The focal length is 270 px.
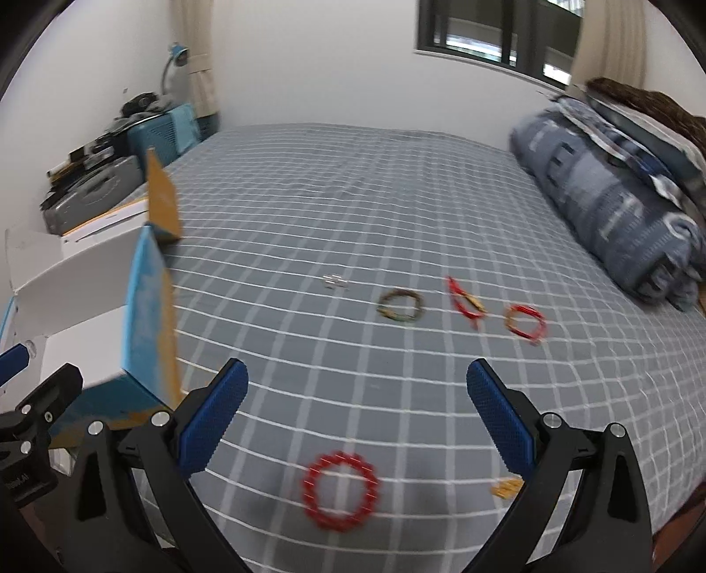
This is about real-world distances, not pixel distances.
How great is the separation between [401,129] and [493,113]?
418 mm

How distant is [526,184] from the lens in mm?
785

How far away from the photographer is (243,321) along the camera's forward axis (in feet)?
1.057

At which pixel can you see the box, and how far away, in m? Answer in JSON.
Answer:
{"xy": [145, 308], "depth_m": 0.218}

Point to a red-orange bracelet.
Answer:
(524,324)

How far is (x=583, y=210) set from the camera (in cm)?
51.0

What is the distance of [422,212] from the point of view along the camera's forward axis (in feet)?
1.964

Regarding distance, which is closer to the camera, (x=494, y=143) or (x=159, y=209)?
(x=159, y=209)

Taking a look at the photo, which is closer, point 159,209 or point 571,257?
point 159,209

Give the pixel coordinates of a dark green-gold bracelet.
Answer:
(400,306)

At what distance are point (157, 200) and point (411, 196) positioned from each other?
57.0 centimetres

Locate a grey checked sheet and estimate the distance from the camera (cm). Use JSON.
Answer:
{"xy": [353, 199], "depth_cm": 62.3}

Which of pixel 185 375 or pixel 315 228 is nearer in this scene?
pixel 185 375

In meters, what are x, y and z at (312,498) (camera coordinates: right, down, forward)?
(-0.041, 0.179, 0.176)

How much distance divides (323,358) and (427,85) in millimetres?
1123

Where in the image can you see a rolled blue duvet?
[617, 211]

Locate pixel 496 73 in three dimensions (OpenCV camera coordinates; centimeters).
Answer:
(55.6, -87.5, 75.1)

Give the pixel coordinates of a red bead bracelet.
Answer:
[340, 489]

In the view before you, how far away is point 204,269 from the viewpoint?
393mm

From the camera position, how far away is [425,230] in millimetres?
533

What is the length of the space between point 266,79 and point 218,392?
135.5 centimetres

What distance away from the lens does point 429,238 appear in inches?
20.03

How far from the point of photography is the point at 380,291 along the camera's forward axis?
14.99 inches
